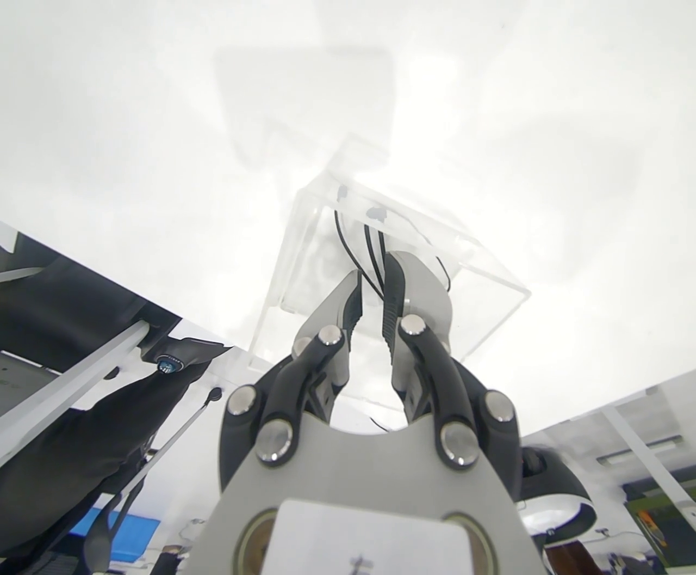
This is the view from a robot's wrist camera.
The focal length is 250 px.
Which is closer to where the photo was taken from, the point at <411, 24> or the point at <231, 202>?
the point at <411, 24>
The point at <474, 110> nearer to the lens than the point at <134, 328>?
yes
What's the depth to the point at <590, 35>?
3.5 inches
